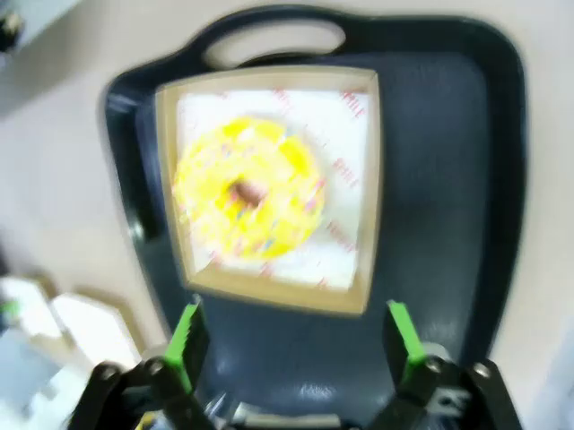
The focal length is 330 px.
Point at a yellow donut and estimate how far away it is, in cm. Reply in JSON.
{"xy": [249, 193], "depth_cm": 18.8}
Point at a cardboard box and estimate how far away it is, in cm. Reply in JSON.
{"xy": [321, 78], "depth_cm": 18.0}
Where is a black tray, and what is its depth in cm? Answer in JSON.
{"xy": [449, 71], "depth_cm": 15.9}
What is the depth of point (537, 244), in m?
0.180
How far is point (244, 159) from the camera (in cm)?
17.7
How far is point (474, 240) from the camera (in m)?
0.191
